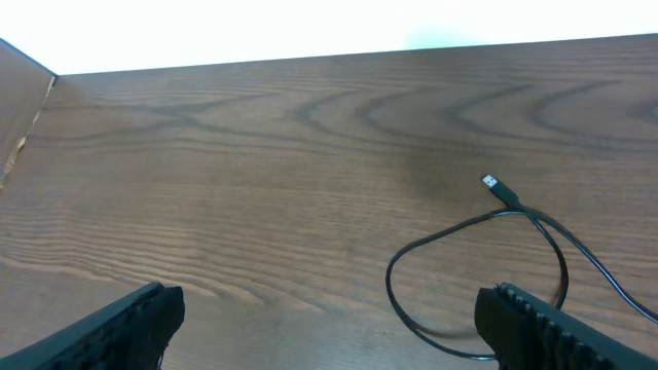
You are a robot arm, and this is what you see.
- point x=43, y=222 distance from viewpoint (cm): 51
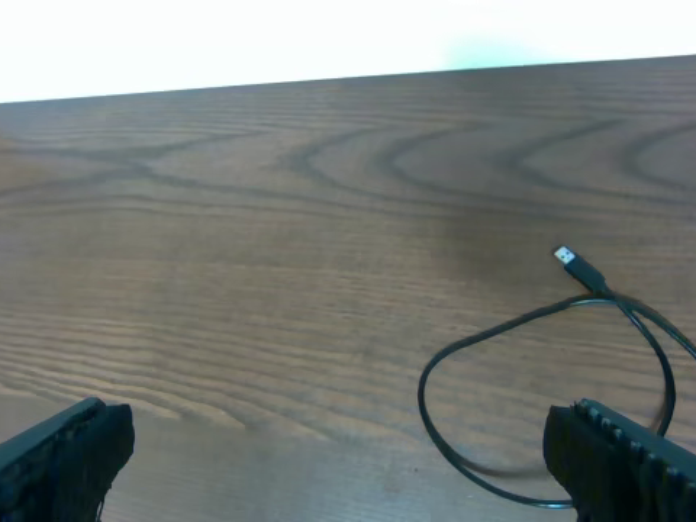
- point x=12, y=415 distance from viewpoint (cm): 44
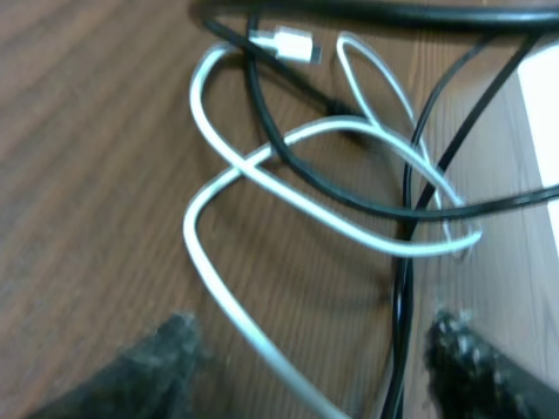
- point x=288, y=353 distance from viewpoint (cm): 13
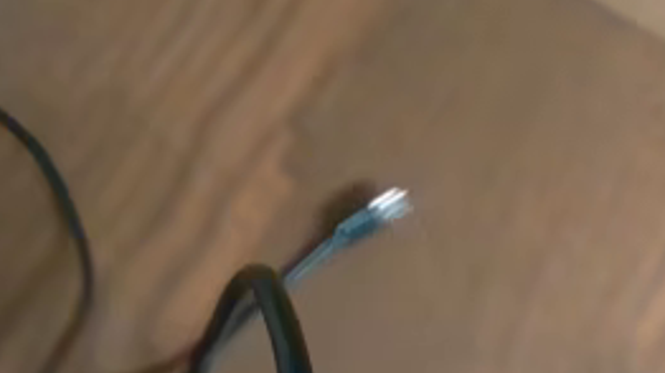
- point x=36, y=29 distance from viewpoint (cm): 38
